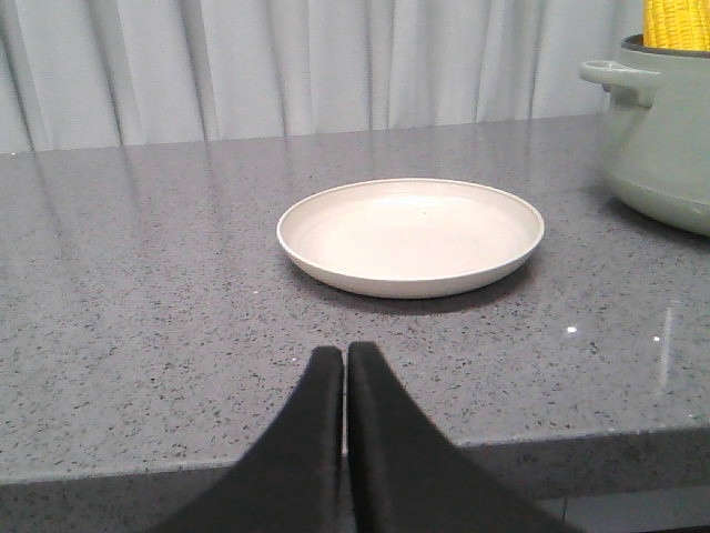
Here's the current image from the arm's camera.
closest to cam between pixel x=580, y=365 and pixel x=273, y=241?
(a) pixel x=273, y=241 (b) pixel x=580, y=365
(b)
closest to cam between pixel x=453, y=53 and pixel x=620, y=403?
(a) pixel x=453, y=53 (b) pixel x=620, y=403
(b)
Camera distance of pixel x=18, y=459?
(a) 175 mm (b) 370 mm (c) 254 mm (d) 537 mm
(c)
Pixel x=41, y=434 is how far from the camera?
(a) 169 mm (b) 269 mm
(b)
